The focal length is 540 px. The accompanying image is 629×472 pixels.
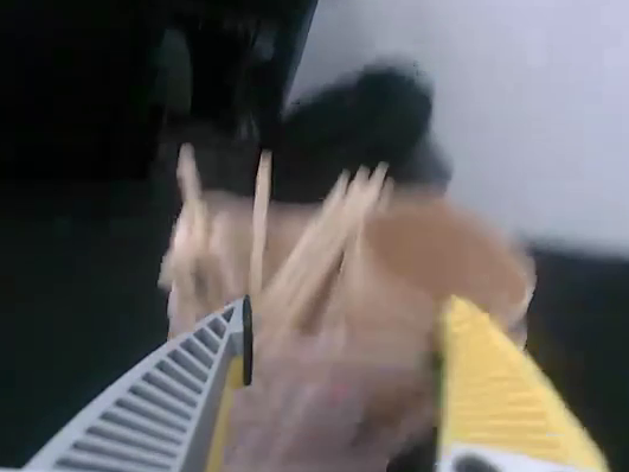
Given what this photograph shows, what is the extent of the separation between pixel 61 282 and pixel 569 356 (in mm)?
377

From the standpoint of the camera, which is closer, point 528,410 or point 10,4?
point 528,410

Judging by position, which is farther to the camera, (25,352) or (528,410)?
(25,352)

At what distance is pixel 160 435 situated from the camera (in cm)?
8.3

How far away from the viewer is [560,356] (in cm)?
42.8

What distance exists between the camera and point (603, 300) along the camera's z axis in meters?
0.483

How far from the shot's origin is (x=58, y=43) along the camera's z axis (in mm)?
452

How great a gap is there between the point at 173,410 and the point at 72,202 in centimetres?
35.0

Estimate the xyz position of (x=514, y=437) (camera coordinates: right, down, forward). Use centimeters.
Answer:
(3.0, 3.0, 8.3)

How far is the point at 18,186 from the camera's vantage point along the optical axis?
1.288 feet

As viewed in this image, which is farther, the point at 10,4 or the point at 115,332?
the point at 10,4

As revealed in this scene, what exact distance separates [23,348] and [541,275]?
40.6cm

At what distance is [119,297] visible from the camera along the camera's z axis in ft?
1.157

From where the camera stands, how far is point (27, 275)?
13.75 inches

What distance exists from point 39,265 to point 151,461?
0.322 metres

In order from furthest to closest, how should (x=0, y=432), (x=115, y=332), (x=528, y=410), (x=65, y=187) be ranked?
1. (x=65, y=187)
2. (x=115, y=332)
3. (x=0, y=432)
4. (x=528, y=410)

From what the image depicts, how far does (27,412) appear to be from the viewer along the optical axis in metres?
0.290

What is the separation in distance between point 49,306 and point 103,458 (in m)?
0.293

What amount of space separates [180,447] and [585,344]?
0.436 m

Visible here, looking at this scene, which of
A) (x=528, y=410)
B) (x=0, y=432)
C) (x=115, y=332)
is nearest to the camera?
(x=528, y=410)

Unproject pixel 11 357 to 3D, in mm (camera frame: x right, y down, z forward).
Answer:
(-172, 69, 307)

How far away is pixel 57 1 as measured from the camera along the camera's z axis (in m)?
0.432

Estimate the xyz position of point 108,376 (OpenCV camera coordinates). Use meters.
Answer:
(-0.120, 0.082, 0.317)
